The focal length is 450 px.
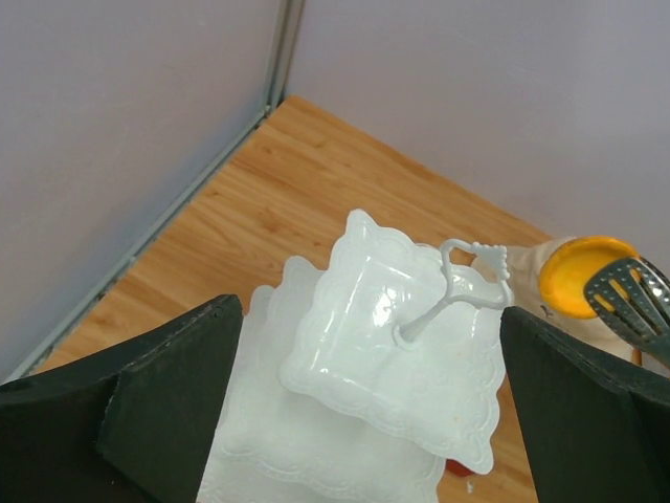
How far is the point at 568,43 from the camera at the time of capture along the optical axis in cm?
56.7

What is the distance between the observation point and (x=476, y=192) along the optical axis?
796mm

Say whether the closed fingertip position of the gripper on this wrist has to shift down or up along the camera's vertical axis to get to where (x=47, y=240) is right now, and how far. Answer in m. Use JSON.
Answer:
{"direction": "up", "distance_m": 0.031}

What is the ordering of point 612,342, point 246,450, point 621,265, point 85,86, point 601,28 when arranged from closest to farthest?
point 621,265, point 246,450, point 85,86, point 601,28, point 612,342

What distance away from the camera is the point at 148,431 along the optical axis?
92 mm

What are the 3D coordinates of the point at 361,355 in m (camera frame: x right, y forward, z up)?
(0.018, 0.294, -0.068)

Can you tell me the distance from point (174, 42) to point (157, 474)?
0.481 m

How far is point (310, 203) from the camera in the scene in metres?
0.689

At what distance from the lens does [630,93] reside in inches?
22.66

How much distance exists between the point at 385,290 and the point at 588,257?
13.8 cm

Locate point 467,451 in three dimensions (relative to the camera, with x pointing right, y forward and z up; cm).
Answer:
(8.3, 27.6, -12.5)

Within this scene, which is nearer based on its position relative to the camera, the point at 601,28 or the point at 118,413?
the point at 118,413

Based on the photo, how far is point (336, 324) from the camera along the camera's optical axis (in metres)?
0.297

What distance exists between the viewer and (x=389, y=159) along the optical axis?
789 millimetres

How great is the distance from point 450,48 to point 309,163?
0.272 m

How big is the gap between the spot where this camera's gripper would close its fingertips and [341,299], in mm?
159

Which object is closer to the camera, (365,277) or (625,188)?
(365,277)

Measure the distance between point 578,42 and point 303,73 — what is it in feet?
1.398

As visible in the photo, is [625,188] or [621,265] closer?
[621,265]

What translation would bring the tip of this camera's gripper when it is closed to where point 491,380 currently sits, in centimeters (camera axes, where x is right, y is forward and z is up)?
(9.8, 15.9, -7.1)

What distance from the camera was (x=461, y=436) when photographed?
0.281 m

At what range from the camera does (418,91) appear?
70.6cm

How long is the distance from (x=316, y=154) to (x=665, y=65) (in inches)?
19.69

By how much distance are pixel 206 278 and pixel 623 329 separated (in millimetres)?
460

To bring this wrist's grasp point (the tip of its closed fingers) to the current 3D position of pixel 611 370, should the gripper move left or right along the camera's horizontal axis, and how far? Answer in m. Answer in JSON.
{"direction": "right", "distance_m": 0.043}

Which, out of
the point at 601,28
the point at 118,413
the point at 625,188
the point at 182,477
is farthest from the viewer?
the point at 625,188

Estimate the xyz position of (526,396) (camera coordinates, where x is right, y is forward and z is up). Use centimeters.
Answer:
(5.2, 11.9, -4.0)
